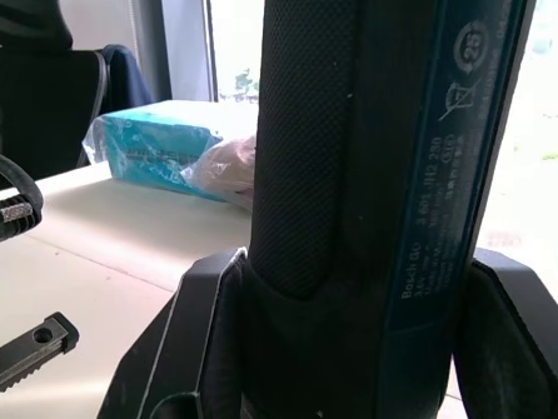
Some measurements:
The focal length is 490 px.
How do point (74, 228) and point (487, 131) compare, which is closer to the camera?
Point (487, 131).
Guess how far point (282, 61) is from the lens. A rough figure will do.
Approximately 7 cm.
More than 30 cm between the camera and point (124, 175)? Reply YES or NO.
YES.
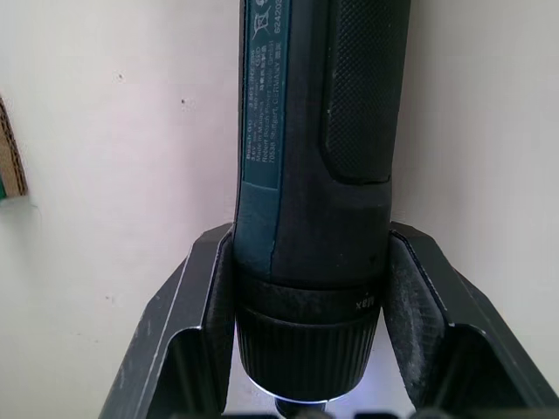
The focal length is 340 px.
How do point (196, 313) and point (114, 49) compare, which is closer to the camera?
Point (196, 313).
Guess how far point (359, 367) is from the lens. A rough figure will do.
Approximately 9 cm.
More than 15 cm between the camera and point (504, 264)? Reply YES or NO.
NO.
